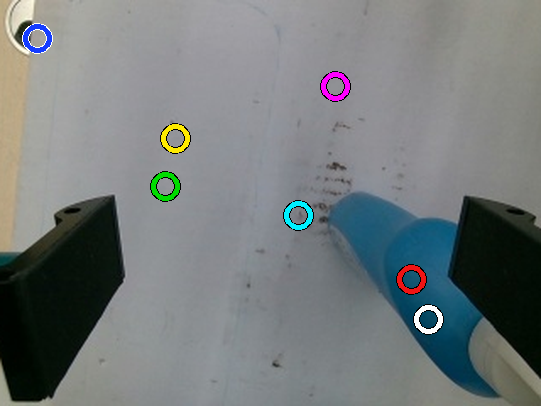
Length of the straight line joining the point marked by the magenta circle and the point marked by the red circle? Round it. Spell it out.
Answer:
Seven inches
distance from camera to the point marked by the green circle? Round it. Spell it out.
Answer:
Twelve inches
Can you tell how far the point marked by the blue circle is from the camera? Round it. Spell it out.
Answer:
Eleven inches
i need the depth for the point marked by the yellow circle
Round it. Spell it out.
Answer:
Twelve inches
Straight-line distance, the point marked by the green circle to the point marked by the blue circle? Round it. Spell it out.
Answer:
Six inches
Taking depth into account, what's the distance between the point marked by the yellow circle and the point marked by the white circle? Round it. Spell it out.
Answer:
Nine inches
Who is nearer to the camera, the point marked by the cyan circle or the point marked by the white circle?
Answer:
The point marked by the white circle
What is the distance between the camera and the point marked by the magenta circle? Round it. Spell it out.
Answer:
Twelve inches
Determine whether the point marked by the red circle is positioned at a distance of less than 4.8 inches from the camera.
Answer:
No
